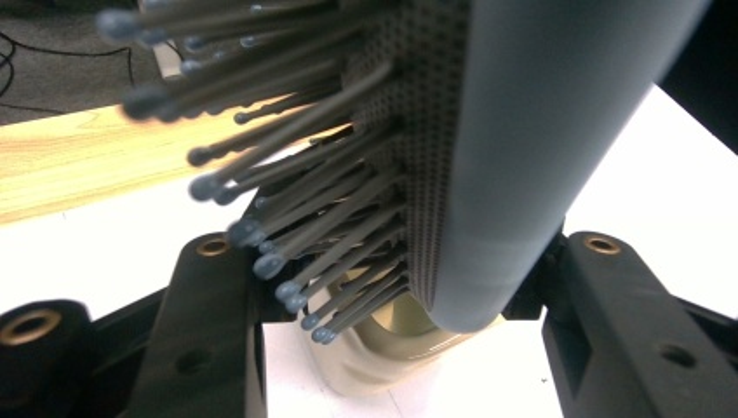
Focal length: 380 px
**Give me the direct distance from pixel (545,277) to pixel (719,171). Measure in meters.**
Looks like 0.373 meters.

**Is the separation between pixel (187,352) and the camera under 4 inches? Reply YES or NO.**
YES

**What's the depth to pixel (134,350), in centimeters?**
6.6 centimeters or so.

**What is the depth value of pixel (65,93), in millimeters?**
Maybe 1085 millimeters.

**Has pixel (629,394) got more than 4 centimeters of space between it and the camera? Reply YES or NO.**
YES

